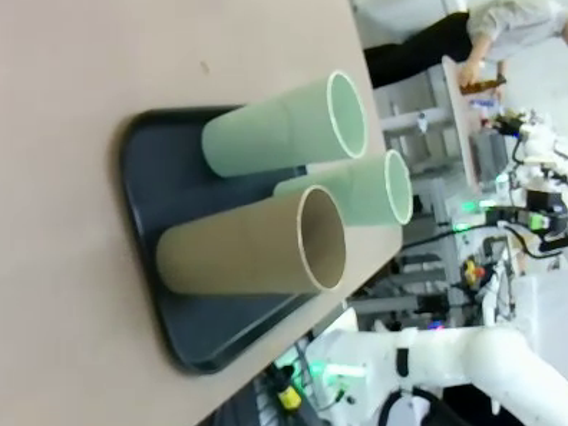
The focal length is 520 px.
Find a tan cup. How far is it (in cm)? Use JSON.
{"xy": [281, 244], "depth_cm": 38.9}
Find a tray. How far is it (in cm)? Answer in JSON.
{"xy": [172, 188], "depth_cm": 50.3}
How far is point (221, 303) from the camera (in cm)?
55.3
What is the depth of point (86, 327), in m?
0.404
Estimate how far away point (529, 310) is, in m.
2.283
